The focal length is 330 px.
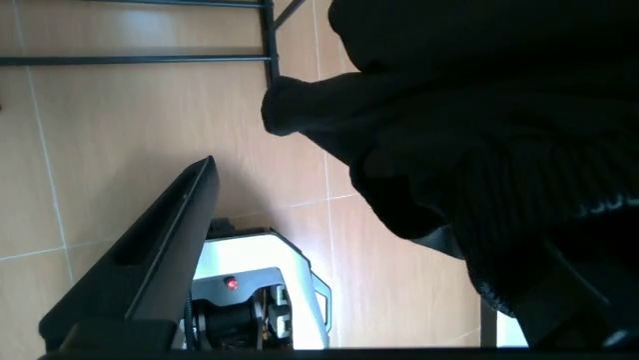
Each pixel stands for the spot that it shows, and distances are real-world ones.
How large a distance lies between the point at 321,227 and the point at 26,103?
3.107ft

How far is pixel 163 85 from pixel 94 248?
1.682 feet

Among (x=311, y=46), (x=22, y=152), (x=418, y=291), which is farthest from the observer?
(x=418, y=291)

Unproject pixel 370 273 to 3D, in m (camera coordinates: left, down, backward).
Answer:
(-0.227, 0.393, -1.365)

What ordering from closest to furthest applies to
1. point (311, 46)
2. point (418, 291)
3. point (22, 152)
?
point (22, 152) < point (311, 46) < point (418, 291)

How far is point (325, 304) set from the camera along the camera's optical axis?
3.331ft

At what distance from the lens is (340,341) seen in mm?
1337

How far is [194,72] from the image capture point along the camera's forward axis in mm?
998

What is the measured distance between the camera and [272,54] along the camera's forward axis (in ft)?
3.465

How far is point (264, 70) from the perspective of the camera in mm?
1084

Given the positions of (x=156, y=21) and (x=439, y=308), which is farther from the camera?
(x=439, y=308)

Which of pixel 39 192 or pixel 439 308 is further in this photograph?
pixel 439 308

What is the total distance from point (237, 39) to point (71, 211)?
699 mm

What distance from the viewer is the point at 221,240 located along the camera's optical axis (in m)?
0.833

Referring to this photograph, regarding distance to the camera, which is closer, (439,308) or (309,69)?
(309,69)

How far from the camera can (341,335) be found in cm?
133.9

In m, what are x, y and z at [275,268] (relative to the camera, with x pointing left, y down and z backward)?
(0.114, 0.245, -0.900)

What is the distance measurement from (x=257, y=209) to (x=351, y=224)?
392 mm

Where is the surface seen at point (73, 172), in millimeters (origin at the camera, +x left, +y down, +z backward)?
(670, -18, -896)

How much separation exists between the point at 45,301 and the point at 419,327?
142.8 centimetres

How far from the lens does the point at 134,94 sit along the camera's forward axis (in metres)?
0.938

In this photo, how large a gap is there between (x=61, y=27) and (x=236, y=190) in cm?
63.8

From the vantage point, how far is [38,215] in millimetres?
873
